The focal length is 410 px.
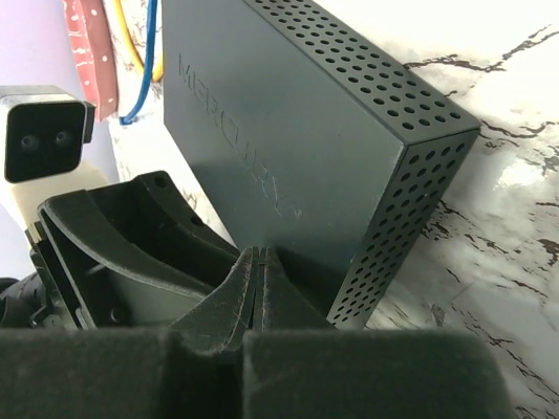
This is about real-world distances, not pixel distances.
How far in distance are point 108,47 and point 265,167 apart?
0.394m

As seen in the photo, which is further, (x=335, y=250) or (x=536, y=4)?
(x=335, y=250)

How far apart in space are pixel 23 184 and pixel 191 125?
9.2cm

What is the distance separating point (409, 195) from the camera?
9.8 cm

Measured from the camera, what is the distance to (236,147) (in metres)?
0.156

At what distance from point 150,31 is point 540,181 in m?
0.262

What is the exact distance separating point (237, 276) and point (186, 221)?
0.369 ft

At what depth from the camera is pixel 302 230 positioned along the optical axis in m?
0.127

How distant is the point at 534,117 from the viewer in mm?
83

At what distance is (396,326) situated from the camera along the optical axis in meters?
0.140

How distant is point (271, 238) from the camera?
0.149 m

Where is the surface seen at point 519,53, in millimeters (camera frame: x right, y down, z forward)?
(49, -32, 83)

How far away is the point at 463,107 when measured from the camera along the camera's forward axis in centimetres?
9.7

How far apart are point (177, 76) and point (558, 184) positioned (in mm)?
164

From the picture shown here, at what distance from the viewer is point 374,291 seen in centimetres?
13.4

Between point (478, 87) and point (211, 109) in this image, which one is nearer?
point (478, 87)

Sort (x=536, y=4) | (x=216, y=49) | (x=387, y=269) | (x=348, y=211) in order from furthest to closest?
(x=216, y=49) → (x=387, y=269) → (x=348, y=211) → (x=536, y=4)

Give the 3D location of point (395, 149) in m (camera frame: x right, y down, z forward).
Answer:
(0.024, -0.013, 0.085)

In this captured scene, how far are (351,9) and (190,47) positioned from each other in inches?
3.09

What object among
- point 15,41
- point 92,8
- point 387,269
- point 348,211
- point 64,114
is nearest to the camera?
point 348,211

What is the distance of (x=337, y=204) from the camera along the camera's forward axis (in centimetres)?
10.8

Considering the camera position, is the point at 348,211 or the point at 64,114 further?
the point at 64,114

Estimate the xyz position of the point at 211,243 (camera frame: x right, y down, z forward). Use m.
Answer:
(-0.034, 0.017, 0.207)
